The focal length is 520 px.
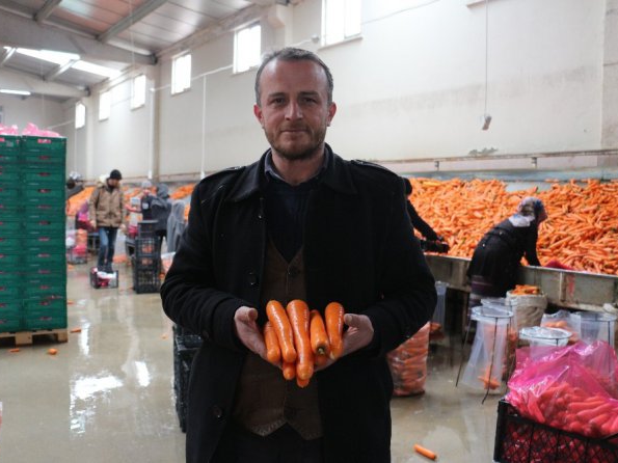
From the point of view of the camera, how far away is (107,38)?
1613 centimetres

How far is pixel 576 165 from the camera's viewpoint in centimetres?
760

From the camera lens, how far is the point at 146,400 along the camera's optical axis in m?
4.33

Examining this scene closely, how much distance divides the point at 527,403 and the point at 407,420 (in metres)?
1.35

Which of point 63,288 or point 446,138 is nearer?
point 63,288

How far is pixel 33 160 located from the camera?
219 inches

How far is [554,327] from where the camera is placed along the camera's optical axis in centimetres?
423

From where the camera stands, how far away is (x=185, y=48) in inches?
634

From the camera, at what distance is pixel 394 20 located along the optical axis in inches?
391

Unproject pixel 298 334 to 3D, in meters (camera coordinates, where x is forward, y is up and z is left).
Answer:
(1.29, -0.25, 0.03)

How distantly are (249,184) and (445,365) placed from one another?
443cm

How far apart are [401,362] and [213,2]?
37.6 feet

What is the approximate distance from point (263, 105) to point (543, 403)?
89.7 inches

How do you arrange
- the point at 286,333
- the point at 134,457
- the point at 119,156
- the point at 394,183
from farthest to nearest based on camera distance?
the point at 119,156, the point at 134,457, the point at 394,183, the point at 286,333

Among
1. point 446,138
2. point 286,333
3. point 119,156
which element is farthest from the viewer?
point 119,156

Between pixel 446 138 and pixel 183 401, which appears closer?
pixel 183 401

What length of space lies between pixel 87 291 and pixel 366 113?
633 cm

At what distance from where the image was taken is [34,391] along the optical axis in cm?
445

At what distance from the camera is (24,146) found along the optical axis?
18.1ft

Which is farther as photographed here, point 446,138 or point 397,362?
point 446,138

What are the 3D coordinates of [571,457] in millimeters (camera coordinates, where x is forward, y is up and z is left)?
(2691, -1149, -1336)

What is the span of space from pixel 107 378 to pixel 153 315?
263 cm

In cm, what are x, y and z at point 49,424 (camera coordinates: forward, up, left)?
(382, -141, 190)
